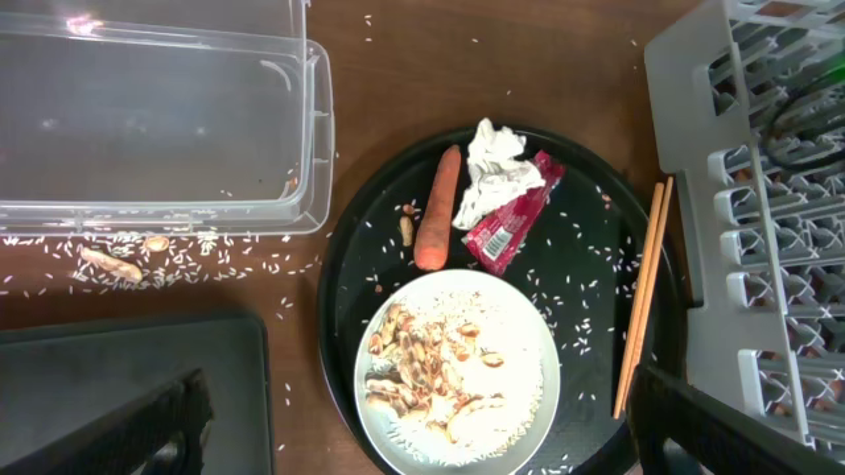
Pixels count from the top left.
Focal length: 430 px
Please say distance from gripper finger tip until the carrot. Report lengths in mm. Reply in plain English.
Estimated at 290 millimeters.

alignment move for the round black tray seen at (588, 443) (mm)? Reply in plain English.
Move the gripper 159 millimeters right and 286 millimeters down.

Need the left-right offset of the beige scrap seen at (122, 269) wrt the fingertips. Report lengths in mm. Reply in plain English.
250 millimeters left, approximately.

Side of the white tissue with respect to the end effector: left or right? Reply in plain English.
Right, judging by the image.

Forward distance along the approach axis, fingertips to the red wrapper (mm)? Reply in plain English.
Estimated 302 millimeters.

Where does the red wrapper sit, left or right, with respect to the gripper? Reply in plain English.
right

